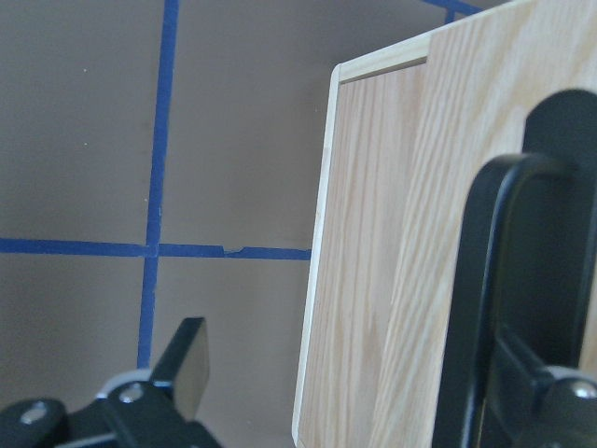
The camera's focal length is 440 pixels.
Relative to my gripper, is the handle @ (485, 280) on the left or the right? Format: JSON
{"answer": "right"}

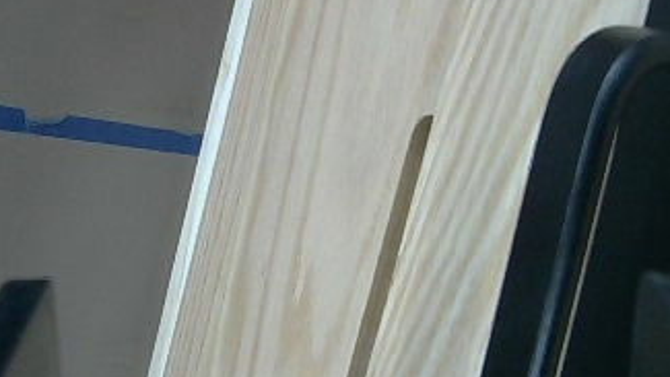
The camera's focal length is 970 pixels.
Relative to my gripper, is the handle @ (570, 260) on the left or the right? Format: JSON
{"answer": "right"}

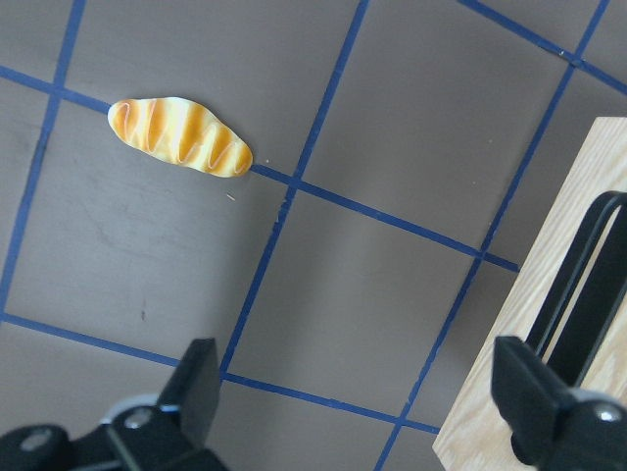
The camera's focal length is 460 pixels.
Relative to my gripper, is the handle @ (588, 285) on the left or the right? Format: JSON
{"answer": "right"}

